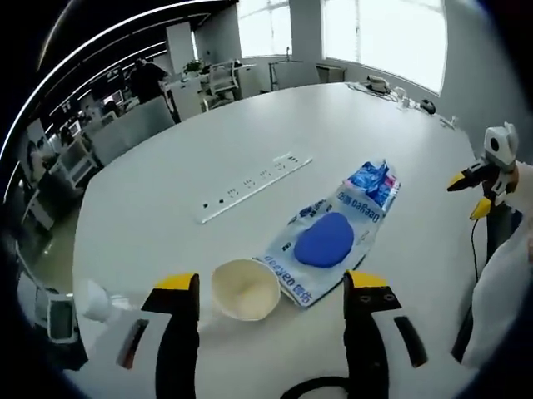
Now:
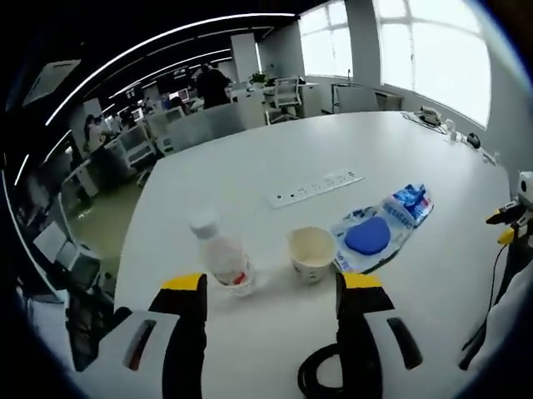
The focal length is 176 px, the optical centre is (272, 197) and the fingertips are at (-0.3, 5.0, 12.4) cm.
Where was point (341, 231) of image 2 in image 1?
[288, 242]
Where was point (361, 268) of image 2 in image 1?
[321, 291]
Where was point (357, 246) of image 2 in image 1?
[312, 259]
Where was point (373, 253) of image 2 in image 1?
[334, 263]
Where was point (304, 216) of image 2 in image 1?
[238, 228]
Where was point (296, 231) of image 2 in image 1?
[219, 269]
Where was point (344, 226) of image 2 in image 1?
[290, 234]
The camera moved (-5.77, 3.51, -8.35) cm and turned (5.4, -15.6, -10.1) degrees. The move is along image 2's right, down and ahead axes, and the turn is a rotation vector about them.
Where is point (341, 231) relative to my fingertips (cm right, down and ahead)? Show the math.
Same point in image 1: (288, 242)
Lens distortion: small
Corrected for the turn = (288, 242) rotated by (-5.4, 15.6, 10.1) degrees = (329, 270)
Disparity in y = 270 - 231 = 39 px
Pixels from centre = 270 - 197 = 73 px
Depth = (focal length · move down - pixels from centre · move ahead) / disparity = (176 · 3.51 - 73 · (-8.35)) / 39 = (617.76 - (-609.55)) / 39 = 1227.31 / 39 = 31.5 cm
Right of the camera ≈ 13.4 cm
Down from the camera ≈ 6.4 cm
From the fingertips = (right, down, depth) - fingertips = (13.4, 6.4, 31.5) - (-0.3, 5.0, 12.4) = (13.7, 1.4, 19.1) cm
Is that point where the fingertips would close? no
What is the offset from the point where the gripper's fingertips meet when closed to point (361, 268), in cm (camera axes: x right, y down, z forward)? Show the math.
Same point in image 1: (321, 291)
Lens distortion: significant, but it mostly cancels in the depth
Corrected for the turn = (321, 291) rotated by (-5.4, 15.6, 10.1) degrees = (360, 339)
Disparity in y = 339 - 268 = 71 px
Pixels from centre = 339 - 197 = 142 px
Depth = (focal length · move down - pixels from centre · move ahead) / disparity = (176 · 3.51 - 142 · (-8.35)) / 71 = (617.76 - (-1185.7)) / 71 = 1803.46 / 71 = 25.4 cm
Right of the camera ≈ 15.2 cm
Down from the camera ≈ 12.1 cm
From the fingertips = (right, down, depth) - fingertips = (15.2, 12.1, 25.4) - (-0.3, 5.0, 12.4) = (15.5, 7.1, 13.0) cm
Is that point where the fingertips would close? no
